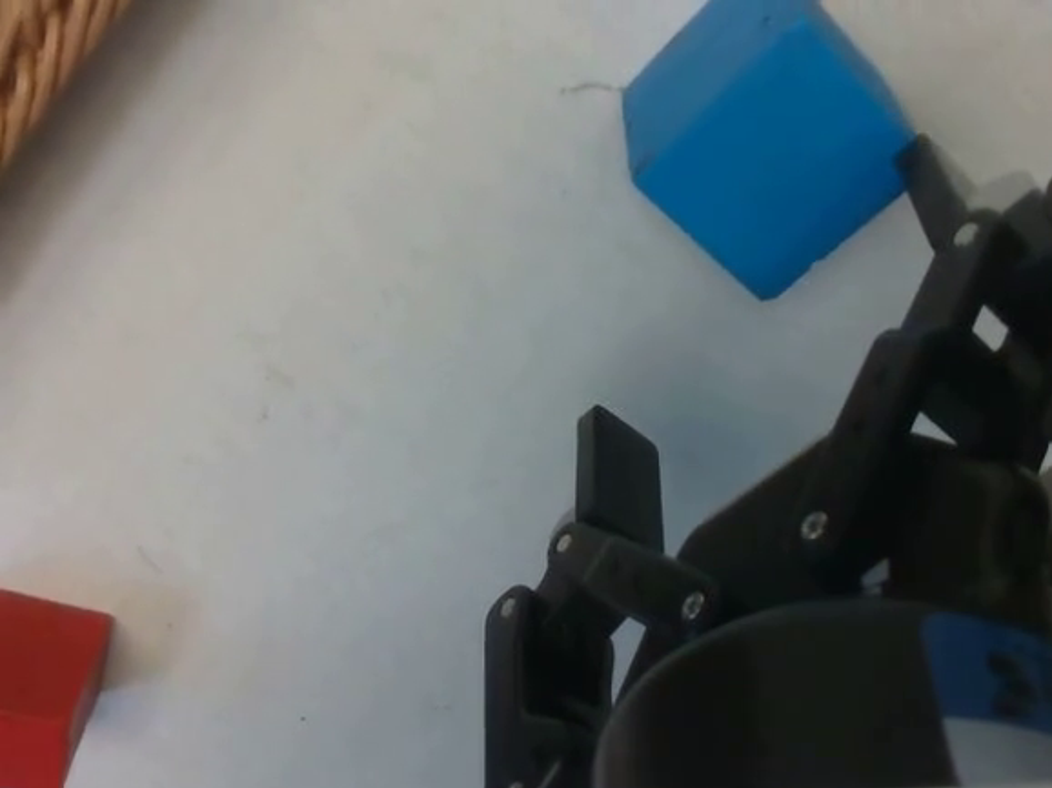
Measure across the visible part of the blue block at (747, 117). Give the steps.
Actual size ≈ 6.5 cm
Opposite edges: (677, 36), (848, 234)
Apparent size = √((848 − 677)² + (234 − 36)²) = 262 px
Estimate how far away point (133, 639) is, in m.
0.420
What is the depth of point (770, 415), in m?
0.356
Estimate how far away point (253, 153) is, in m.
0.296
